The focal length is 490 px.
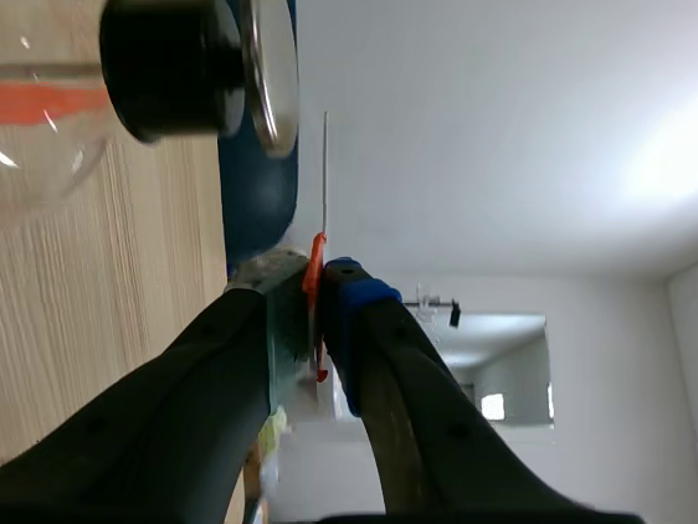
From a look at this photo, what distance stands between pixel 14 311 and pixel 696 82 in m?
1.59

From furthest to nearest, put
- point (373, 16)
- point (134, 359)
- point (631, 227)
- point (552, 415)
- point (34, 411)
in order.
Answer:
1. point (552, 415)
2. point (631, 227)
3. point (373, 16)
4. point (134, 359)
5. point (34, 411)

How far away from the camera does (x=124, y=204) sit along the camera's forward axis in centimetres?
34.3

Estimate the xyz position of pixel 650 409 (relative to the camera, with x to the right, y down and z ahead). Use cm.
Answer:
(155.2, 75.9, 242.7)

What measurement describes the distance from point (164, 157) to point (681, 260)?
2653 mm

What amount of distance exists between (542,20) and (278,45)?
1.22 metres

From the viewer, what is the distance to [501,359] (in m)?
2.96

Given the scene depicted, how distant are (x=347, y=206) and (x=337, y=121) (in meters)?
0.56

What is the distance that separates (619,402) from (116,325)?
8.918 ft

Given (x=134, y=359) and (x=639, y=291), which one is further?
(x=639, y=291)

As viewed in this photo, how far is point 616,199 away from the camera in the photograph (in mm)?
1840

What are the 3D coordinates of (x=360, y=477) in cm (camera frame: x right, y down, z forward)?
(5.7, 102.8, 230.7)

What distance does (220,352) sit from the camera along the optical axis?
0.08 meters

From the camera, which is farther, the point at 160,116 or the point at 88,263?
the point at 88,263

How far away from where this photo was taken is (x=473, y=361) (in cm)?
305.8

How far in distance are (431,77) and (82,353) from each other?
1.23 m

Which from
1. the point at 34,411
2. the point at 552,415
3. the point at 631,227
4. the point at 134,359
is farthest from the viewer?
the point at 552,415

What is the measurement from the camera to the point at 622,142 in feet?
4.98

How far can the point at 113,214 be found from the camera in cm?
33.0

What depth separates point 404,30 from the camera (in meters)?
1.18

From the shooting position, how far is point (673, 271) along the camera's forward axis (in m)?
2.48

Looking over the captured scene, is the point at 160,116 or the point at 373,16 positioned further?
the point at 373,16

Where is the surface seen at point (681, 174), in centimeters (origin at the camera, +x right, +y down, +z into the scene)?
(117.6, -31.1, 166.0)
